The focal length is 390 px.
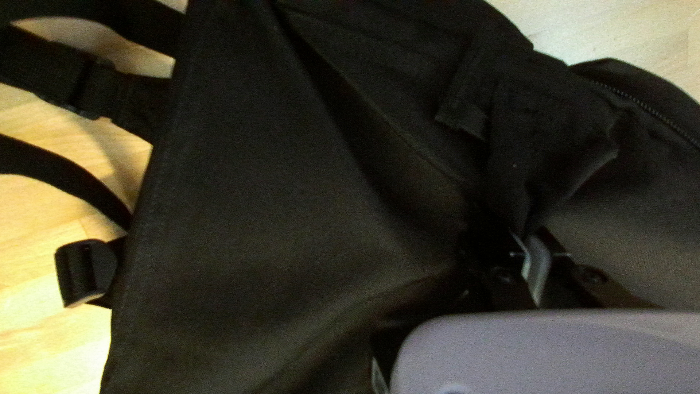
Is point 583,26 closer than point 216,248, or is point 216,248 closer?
point 216,248

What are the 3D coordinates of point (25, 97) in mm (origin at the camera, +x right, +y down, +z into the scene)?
(-186, -62, 222)

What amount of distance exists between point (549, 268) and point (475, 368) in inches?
2.57

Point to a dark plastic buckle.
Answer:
(84,270)

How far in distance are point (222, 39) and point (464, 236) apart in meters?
0.15

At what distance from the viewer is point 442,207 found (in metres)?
0.19

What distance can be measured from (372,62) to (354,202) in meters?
0.07

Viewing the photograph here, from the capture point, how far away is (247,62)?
193 mm

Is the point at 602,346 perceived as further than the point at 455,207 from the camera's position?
No

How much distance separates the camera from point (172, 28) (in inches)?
8.92

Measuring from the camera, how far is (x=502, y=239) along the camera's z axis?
12.8cm

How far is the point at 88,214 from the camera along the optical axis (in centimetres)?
24.6

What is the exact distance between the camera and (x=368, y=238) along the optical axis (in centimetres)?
19.3

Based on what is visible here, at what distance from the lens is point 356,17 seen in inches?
7.44

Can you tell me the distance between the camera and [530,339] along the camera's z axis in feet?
0.25

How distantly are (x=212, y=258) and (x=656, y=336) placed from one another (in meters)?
0.17

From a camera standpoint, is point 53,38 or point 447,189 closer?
point 447,189

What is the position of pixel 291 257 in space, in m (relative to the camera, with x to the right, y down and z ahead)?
(-0.028, 0.026, 0.195)
